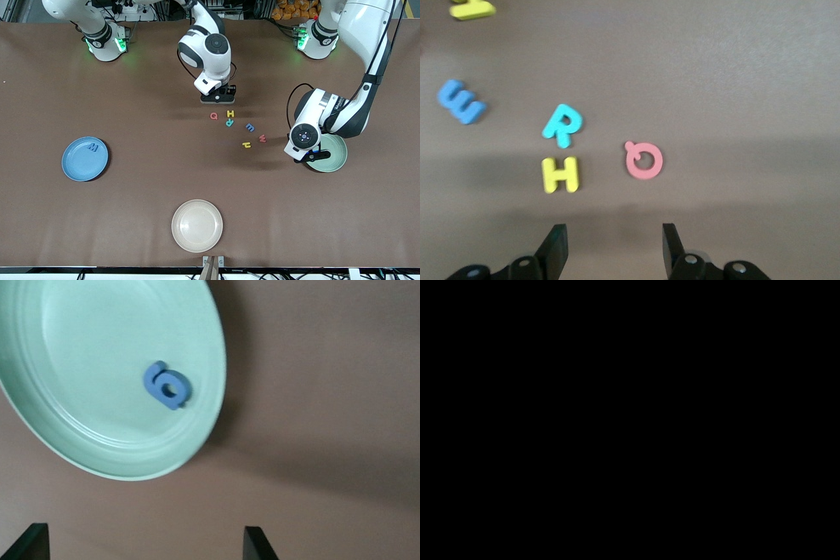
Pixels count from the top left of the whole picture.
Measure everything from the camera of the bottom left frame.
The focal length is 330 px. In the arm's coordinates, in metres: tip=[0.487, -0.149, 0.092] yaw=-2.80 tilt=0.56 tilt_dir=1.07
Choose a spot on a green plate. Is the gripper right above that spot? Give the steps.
Green plate: pixel (84, 320)
Going straight down, the gripper lands at: (209, 447)
Offset right in the image ≈ -0.097 m
Offset up in the image ≈ 0.088 m
Image right, in the arm's axes = (cos(yaw), sin(yaw)) = (cos(-2.80), sin(-2.80)) = (-0.942, -0.335)
Image up, in the arm's axes = (-sin(yaw), cos(yaw)) = (0.335, -0.942)
Move = offset right · image right + offset up · image up = -0.097 · (-0.942, -0.335) + 0.088 · (0.335, -0.942) = (0.121, -0.050) m
Goal = tip + move = (0.487, -0.149) + (0.121, -0.050) = (0.608, -0.199) m
Length of the move = √(0.121² + (-0.050)²) = 0.131 m
Lined up (within 0.02 m)? 0.131 ≥ 0.02, so no
